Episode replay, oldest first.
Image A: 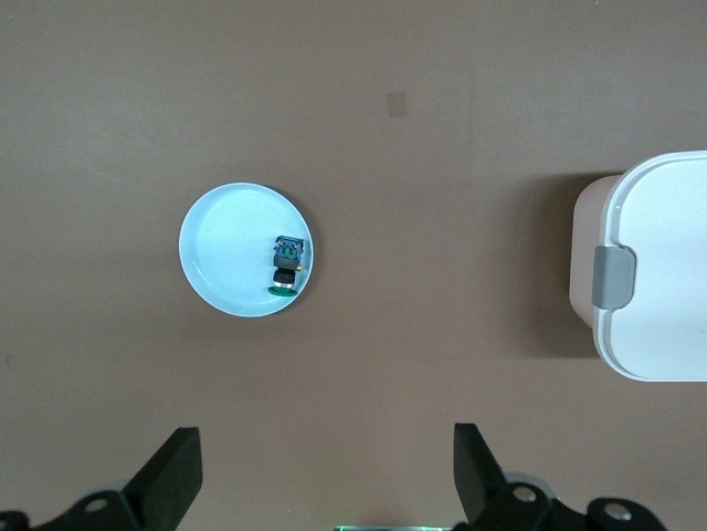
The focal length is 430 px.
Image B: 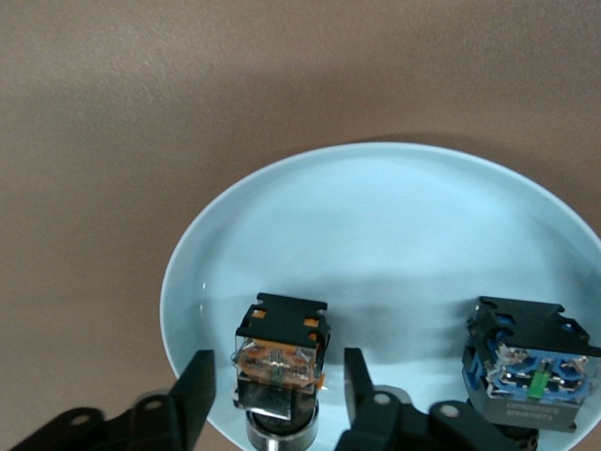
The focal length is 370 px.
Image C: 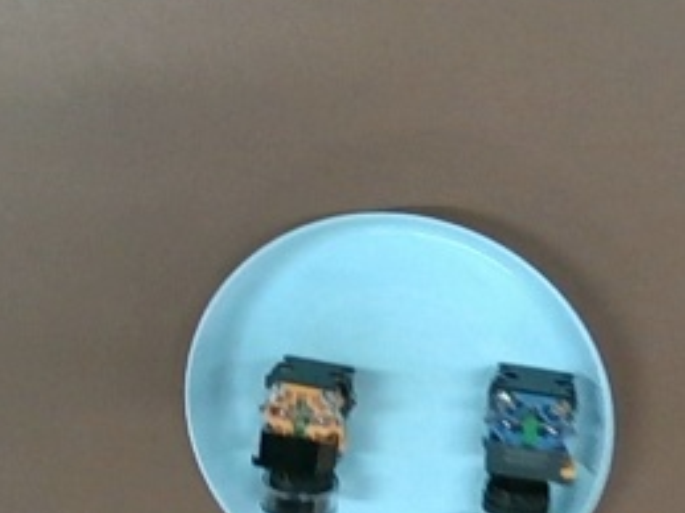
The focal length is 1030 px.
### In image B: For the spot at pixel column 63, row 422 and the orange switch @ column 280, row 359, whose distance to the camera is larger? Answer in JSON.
{"value": "orange switch @ column 280, row 359"}

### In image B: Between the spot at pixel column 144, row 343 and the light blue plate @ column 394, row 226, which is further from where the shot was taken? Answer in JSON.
{"value": "spot at pixel column 144, row 343"}

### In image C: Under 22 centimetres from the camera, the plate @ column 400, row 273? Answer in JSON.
{"value": false}

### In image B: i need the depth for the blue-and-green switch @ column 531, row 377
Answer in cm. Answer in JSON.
{"value_cm": 12.8}

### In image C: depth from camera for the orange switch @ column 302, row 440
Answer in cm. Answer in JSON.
{"value_cm": 43.1}

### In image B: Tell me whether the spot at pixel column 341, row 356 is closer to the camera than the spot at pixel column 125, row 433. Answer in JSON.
{"value": false}

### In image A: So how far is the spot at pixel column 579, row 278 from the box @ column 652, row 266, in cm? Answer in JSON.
{"value_cm": 9.7}

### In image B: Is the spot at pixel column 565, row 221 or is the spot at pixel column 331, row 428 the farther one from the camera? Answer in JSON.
{"value": "spot at pixel column 331, row 428"}

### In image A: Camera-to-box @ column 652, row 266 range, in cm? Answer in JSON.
{"value_cm": 43.8}

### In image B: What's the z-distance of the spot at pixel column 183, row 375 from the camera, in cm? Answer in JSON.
{"value_cm": 13.6}

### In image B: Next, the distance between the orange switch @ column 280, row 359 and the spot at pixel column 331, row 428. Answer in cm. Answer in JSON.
{"value_cm": 8.0}

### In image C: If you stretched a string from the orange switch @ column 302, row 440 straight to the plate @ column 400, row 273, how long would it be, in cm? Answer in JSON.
{"value_cm": 8.2}

